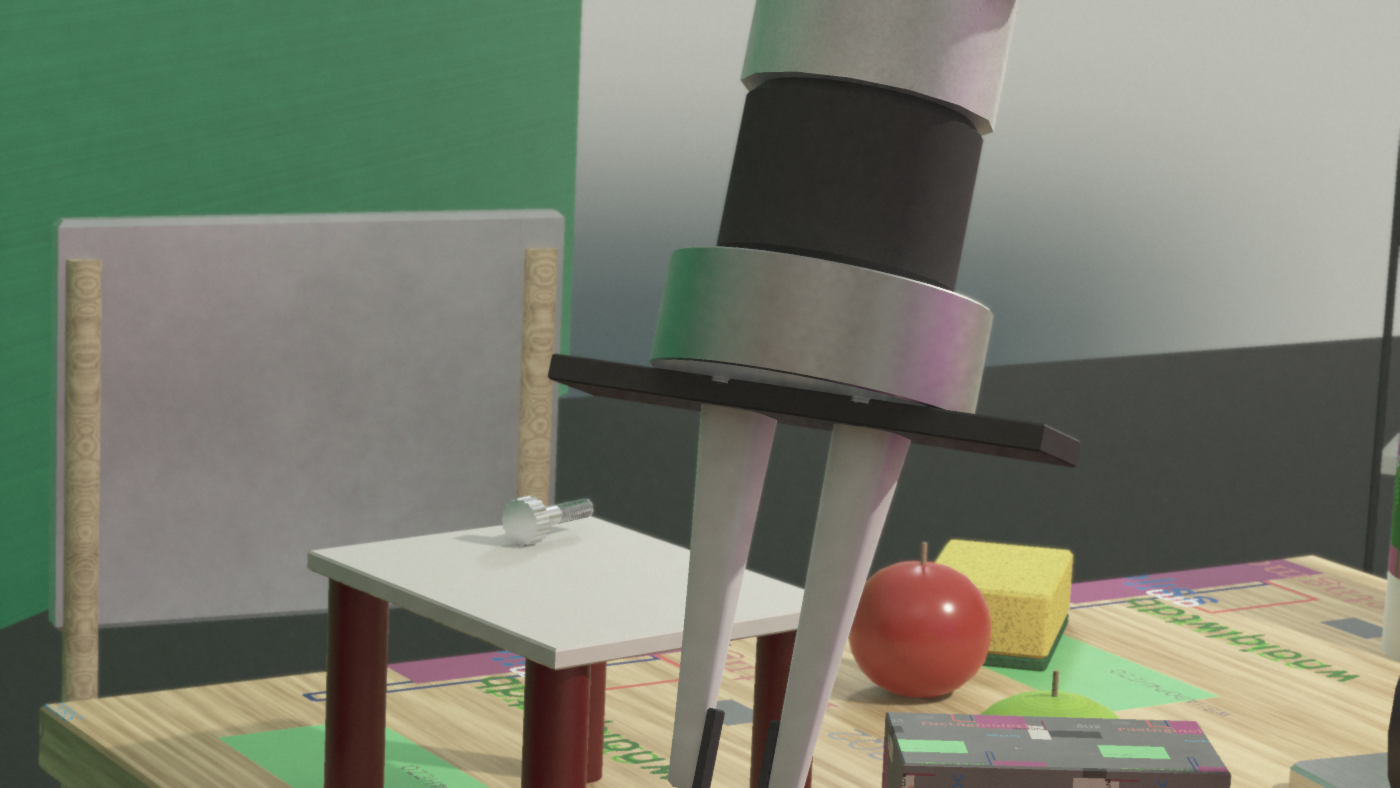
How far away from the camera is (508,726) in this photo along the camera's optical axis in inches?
58.95

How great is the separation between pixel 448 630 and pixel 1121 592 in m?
3.041

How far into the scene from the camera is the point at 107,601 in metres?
2.721

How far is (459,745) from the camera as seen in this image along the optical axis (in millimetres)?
1467

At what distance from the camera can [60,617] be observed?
2.708 m

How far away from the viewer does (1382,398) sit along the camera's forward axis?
331.3 centimetres

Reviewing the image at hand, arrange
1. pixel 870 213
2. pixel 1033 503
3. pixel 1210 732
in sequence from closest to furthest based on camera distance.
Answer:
pixel 870 213 → pixel 1210 732 → pixel 1033 503

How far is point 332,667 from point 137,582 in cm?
141.6

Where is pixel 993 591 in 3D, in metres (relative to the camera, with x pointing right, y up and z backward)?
(0.138, -0.093, -1.621)

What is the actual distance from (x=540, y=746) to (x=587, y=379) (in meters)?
0.496

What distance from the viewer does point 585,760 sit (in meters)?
1.249

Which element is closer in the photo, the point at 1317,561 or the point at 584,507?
the point at 584,507

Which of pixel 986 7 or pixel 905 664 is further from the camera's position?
pixel 905 664

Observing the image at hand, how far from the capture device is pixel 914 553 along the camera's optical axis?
5.325 metres

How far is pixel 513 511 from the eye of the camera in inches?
53.98

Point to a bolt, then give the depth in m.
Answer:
(538,518), 1.364 m

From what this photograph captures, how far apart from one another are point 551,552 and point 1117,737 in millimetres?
246

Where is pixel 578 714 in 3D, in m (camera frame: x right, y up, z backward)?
(-0.044, -0.116, -1.240)
